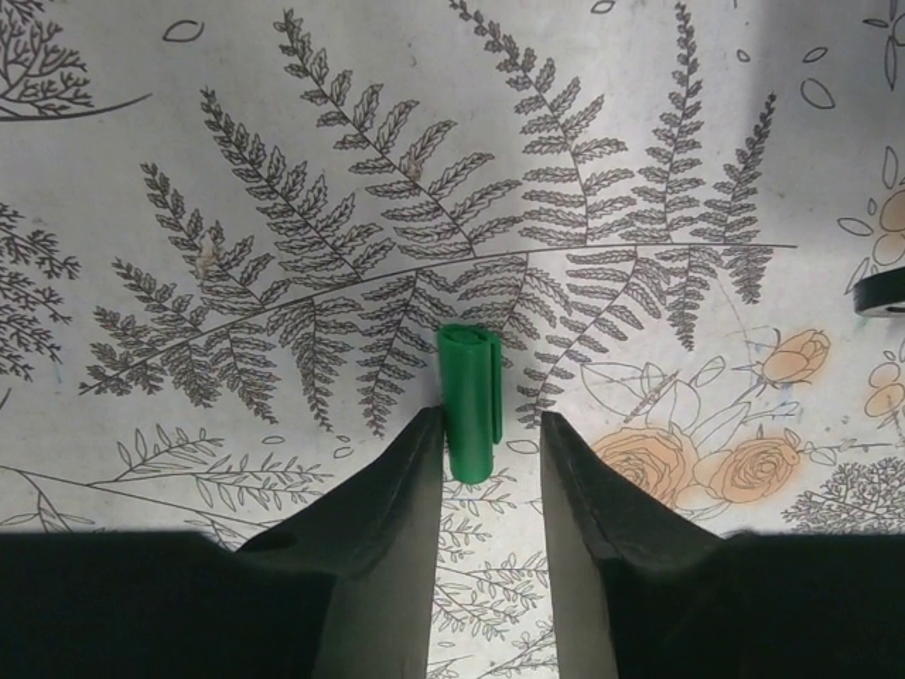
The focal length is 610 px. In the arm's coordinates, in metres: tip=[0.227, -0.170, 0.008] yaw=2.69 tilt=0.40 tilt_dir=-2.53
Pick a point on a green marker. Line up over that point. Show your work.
Green marker: pixel (468, 345)
Where the gripper would land: (494, 422)
Error right in the picture ~ -0.006 m
Error up in the picture ~ 0.025 m
Picture right, in the arm's axes = (cos(yaw), sin(yaw)) = (cos(2.69), sin(2.69)) = (-0.900, 0.436)
Picture up, in the arm's axes = (-sin(yaw), cos(yaw)) = (-0.436, -0.900)
Move = error right * picture right + error up * picture up = -0.006 * (-0.900, 0.436) + 0.025 * (-0.436, -0.900) = (-0.005, -0.025) m
New position = tip + move = (0.227, -0.170) + (-0.005, -0.025) = (0.222, -0.195) m
Distance to move = sqrt((-0.005)**2 + (-0.025)**2) = 0.025 m
Lined up before the move (within 0.02 m)? 0.025 >= 0.02, so no
